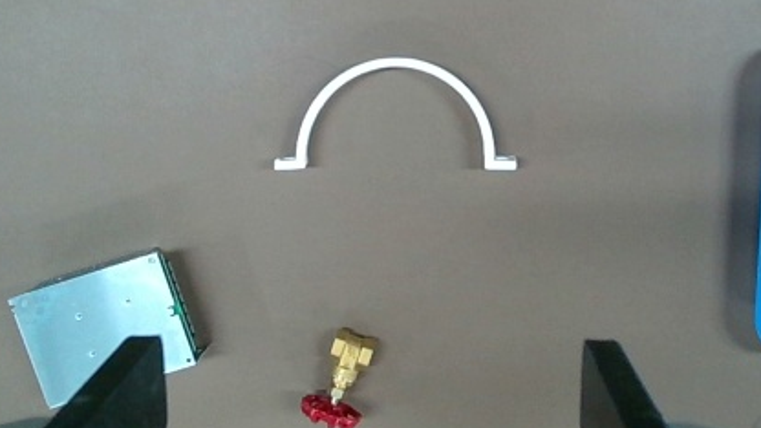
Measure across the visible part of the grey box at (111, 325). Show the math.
Actual span ≈ 13.3 cm
Edges: (29, 350), (183, 304)
Apparent span = √((183 - 29)² + (350 - 304)²) = 161 px
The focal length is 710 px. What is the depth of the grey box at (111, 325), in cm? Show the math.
Depth = focal length × actual span / apparent span = 710 × 13.3 / 161 = 58.7 cm
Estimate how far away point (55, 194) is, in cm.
60.4
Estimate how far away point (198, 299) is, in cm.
61.1
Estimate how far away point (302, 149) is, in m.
0.579
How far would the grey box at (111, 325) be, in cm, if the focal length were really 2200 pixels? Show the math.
Depth = focal length × actual span / apparent span = 2200 × 13.3 / 161 = 181.7 cm
